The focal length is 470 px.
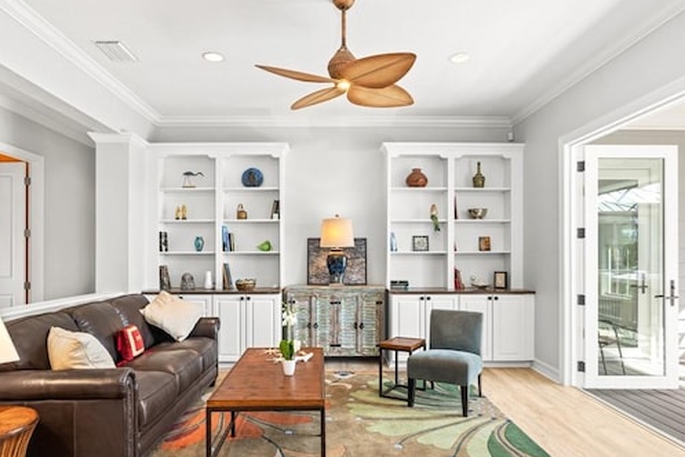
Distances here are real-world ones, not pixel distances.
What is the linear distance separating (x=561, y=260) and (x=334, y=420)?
8.92ft

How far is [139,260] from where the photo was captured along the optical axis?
549cm

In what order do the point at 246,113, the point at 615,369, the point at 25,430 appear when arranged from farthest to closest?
the point at 246,113
the point at 615,369
the point at 25,430

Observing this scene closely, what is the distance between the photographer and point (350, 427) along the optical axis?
345 cm

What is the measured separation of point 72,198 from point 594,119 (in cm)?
566

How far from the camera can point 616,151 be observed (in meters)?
4.60

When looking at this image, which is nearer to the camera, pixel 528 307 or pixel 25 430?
pixel 25 430

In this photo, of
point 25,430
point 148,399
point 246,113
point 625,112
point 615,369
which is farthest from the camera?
point 246,113

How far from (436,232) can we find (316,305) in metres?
1.77

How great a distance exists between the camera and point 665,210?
456 centimetres

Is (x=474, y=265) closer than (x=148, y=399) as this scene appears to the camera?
No

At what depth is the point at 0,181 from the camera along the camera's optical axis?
5.42 meters

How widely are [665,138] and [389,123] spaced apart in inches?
128

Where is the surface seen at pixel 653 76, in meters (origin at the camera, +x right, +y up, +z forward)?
(2.21, 1.07, 3.36)

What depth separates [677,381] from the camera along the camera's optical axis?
446 centimetres

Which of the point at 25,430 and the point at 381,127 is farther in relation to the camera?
the point at 381,127

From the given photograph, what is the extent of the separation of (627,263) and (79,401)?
475 cm

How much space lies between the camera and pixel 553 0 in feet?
10.4

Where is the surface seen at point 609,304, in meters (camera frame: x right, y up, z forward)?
(2.64, -0.75, 4.56)

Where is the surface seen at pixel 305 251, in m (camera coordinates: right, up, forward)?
(-0.47, -0.30, 5.93)

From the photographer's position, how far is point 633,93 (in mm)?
3588

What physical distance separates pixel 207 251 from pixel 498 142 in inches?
150

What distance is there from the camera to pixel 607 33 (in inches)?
142
